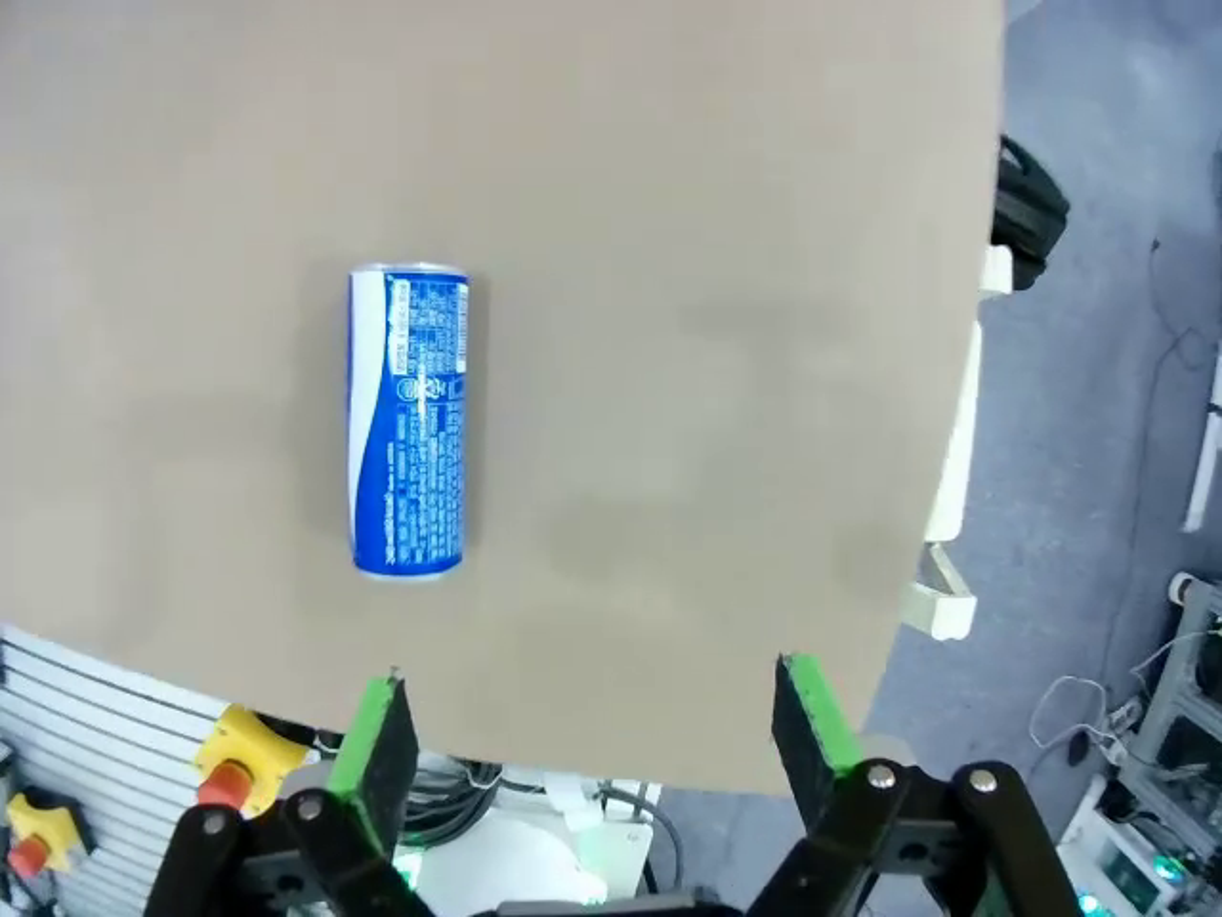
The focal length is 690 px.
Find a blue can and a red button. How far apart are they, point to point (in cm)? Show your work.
Blue can: pixel (405, 306), depth ≈ 25.9 cm
Red button: pixel (226, 788), depth ≈ 42.1 cm
Difference across the image ≈ 36.3 cm
Depth difference = 42.1 - 25.9 = 16.2 cm
Total distance = √(difference across the image² + depth difference²) = √(36.3² + 16.2²) = 39.8 cm
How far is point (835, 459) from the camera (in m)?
0.337
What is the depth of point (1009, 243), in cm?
77.1
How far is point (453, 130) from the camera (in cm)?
29.4
